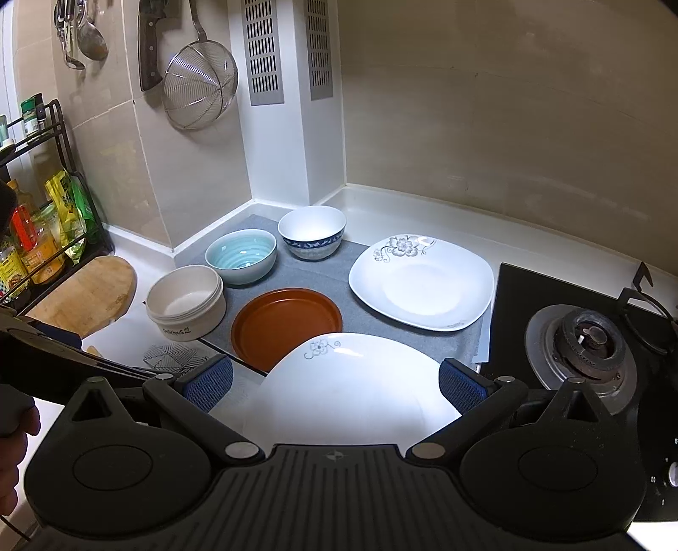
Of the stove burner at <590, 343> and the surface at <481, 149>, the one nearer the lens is the stove burner at <590, 343>.
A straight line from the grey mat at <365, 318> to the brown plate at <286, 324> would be 10.7cm long.
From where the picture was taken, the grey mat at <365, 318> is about 42.1cm away.
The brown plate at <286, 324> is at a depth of 42.1cm.
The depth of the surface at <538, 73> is 35.9cm.
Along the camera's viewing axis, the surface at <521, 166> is 47.1cm out.
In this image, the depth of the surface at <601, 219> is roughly 42.7cm.
